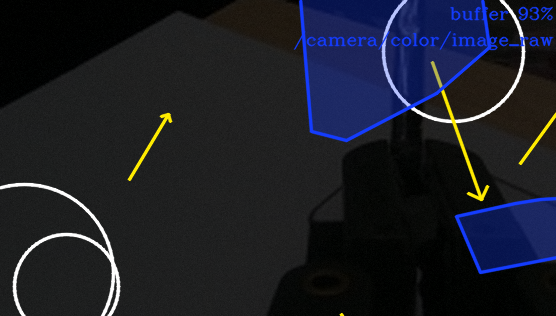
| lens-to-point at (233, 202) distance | 38.6 centimeters. |
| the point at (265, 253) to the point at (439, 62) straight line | 25.2 centimeters. |
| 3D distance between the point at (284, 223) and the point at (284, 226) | 0.2 centimeters. |
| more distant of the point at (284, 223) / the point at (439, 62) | The point at (439, 62). |
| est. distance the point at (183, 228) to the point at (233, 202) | 3.6 centimeters. |
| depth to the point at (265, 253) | 34.7 centimeters. |
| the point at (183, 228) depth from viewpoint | 37.7 centimeters. |
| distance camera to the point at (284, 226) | 36.1 centimeters. |
